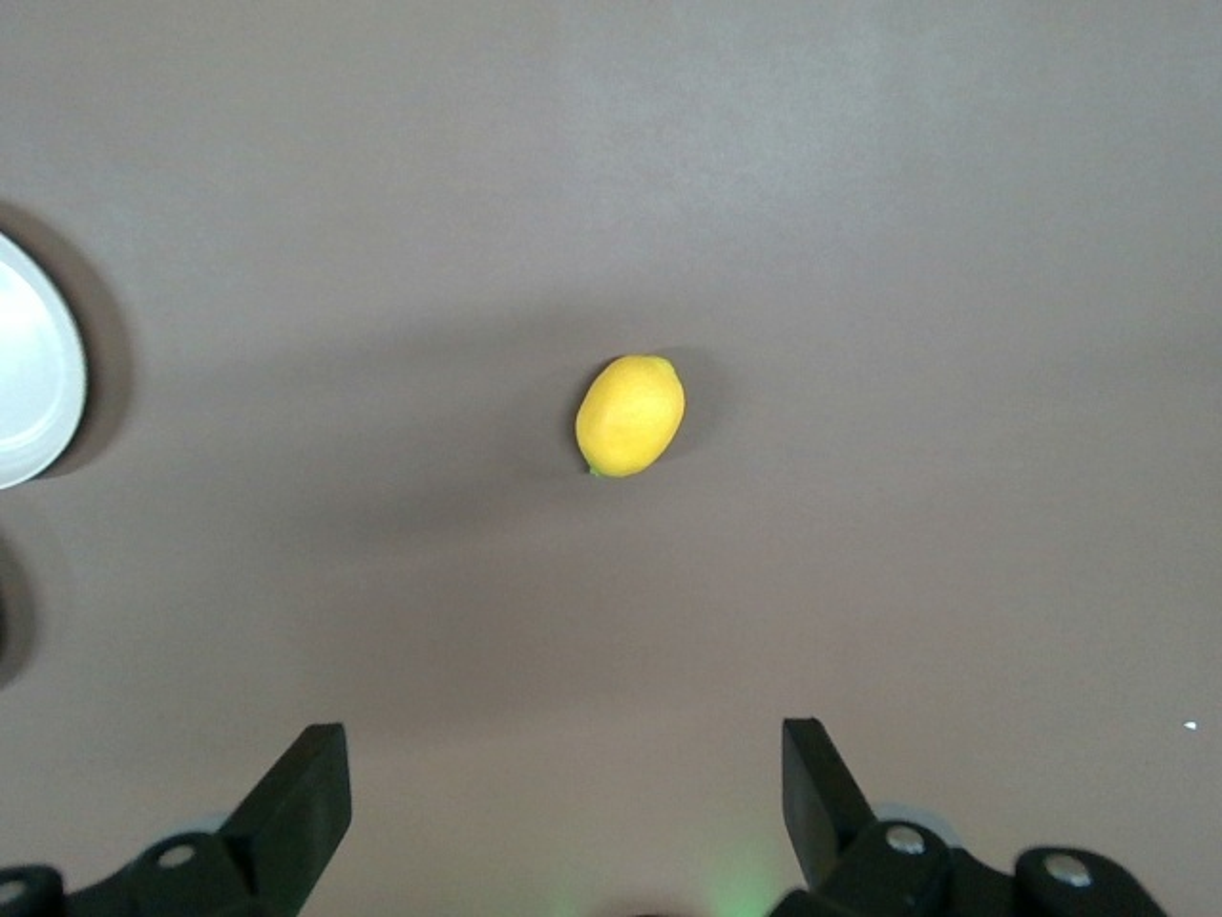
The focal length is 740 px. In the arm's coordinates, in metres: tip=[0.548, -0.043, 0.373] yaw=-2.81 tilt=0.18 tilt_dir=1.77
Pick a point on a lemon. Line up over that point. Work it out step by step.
Lemon: at (631, 415)
Spot straight below the gripper: (606, 407)
Error right in the picture ≈ 0.016 m
Error up in the picture ≈ -0.005 m
Picture right, in the arm's axes = (cos(yaw), sin(yaw)) = (cos(-2.81), sin(-2.81)) = (-0.946, -0.326)
Picture up, in the arm's axes = (-sin(yaw), cos(yaw)) = (0.326, -0.946)
Move = error right × picture right + error up × picture up = 0.016 × (-0.946, -0.326) + (-0.005) × (0.326, -0.946) = (-0.017, 0.000) m
Goal = tip + move = (0.548, -0.043) + (-0.017, 0.000) = (0.531, -0.043) m
Distance to move = √((-0.017)² + 0.000²) = 0.017 m
Already lined up (within 0.02 m)? 0.017 < 0.02, so yes
